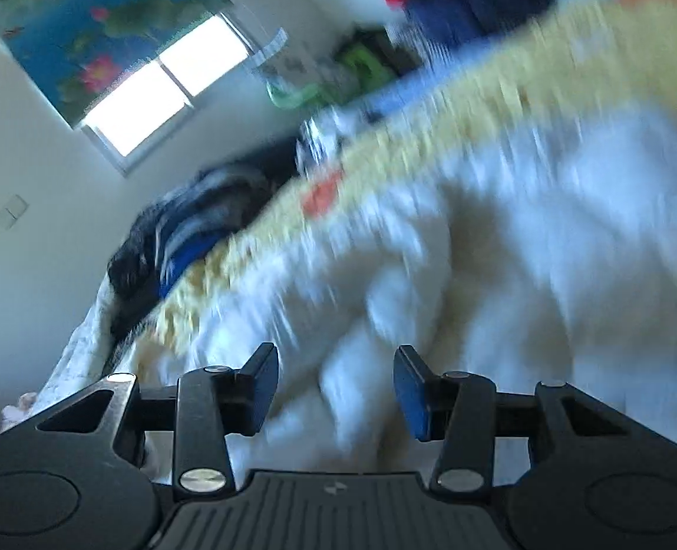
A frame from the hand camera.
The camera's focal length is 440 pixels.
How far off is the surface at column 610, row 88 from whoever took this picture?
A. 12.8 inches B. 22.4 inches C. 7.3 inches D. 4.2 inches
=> A
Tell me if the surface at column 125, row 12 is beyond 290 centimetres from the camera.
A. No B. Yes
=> A
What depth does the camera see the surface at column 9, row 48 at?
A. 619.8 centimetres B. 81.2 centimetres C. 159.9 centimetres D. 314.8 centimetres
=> C
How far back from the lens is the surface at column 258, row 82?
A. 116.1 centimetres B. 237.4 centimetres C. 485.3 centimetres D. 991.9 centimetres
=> B
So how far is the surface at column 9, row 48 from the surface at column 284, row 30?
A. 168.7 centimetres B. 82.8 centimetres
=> A
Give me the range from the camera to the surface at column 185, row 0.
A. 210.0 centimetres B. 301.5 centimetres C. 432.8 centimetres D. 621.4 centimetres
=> A
